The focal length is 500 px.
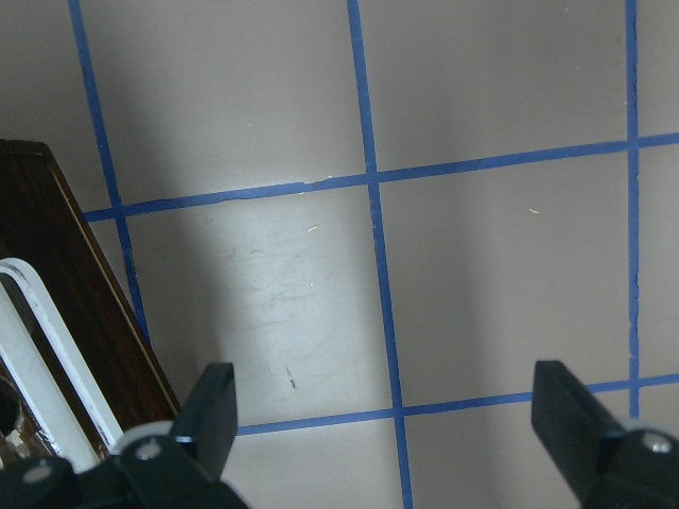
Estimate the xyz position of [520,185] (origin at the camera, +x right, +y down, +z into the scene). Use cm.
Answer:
(15.8, -6.2, 45.4)

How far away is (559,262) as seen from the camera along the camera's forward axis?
468 millimetres

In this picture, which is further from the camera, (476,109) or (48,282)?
(476,109)

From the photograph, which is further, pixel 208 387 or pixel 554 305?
pixel 554 305

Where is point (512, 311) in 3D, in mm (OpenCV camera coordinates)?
(159, 56, 478)

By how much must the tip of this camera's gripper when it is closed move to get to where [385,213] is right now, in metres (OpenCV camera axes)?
(0.023, -0.075, 0.300)

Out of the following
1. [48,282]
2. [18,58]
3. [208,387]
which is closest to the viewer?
[208,387]

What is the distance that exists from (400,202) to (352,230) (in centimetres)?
5.1

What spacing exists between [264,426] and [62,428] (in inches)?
8.41

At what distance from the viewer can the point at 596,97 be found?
43.8 centimetres

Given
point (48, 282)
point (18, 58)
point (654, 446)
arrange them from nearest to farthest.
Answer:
point (654, 446) < point (48, 282) < point (18, 58)

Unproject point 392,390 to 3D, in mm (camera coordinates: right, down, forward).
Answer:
(44, 138, 494)

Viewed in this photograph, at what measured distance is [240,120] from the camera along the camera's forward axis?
0.442m

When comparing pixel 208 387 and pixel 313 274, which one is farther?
pixel 313 274

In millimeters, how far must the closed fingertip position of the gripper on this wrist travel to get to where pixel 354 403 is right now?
356

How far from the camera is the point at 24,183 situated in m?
0.396

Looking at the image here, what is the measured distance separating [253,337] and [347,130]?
0.216 metres

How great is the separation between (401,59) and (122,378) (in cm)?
36.5

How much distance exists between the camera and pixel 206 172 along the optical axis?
1.478 ft

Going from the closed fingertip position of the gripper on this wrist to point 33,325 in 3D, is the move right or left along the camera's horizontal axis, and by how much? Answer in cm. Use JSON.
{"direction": "left", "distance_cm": 22.0}

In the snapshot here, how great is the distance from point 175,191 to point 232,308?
12.1cm

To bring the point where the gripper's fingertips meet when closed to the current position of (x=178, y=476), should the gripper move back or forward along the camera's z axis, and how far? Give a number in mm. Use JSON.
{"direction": "back", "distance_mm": 70}

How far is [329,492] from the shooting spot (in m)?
0.517

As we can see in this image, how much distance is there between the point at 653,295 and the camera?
0.475 metres

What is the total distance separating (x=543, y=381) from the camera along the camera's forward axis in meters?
0.136

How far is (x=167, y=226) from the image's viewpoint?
460 millimetres

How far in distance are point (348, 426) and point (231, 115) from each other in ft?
1.057
